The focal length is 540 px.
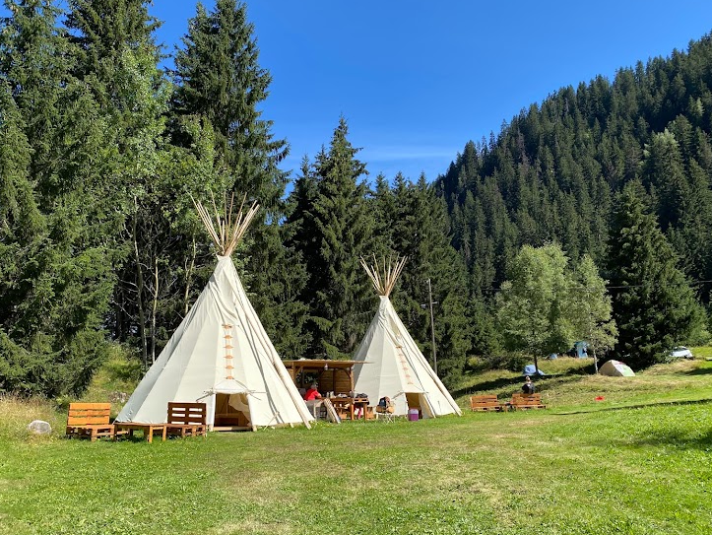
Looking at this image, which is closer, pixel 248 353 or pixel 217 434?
pixel 217 434

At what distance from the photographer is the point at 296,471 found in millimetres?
7757

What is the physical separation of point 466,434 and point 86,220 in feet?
47.3

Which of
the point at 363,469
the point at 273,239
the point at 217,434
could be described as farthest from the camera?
the point at 273,239

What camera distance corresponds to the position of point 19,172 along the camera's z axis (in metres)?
15.6

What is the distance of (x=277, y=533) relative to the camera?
500 cm

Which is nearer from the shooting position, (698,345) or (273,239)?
(273,239)

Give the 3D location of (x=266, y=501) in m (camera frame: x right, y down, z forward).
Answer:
(-1.03, 2.67, 6.11)

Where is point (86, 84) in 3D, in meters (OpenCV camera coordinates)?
(-10.91, -7.40, 21.74)

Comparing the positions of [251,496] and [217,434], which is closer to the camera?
[251,496]

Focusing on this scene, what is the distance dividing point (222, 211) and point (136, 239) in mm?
4673

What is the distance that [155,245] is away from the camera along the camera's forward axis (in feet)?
80.8

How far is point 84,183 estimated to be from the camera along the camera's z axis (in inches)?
723

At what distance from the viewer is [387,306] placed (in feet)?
72.3

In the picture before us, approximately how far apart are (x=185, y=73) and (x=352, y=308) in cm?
1442

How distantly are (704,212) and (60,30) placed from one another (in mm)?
86566

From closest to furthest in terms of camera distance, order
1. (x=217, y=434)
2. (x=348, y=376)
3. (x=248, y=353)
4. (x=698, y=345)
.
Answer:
(x=217, y=434), (x=248, y=353), (x=348, y=376), (x=698, y=345)

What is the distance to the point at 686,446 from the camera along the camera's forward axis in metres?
8.39

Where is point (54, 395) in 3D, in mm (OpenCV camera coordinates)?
(-9054, 3846, 15920)

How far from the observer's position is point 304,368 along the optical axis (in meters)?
22.7

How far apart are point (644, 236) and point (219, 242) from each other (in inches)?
1201

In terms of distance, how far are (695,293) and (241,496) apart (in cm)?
6000

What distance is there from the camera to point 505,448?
9.49m
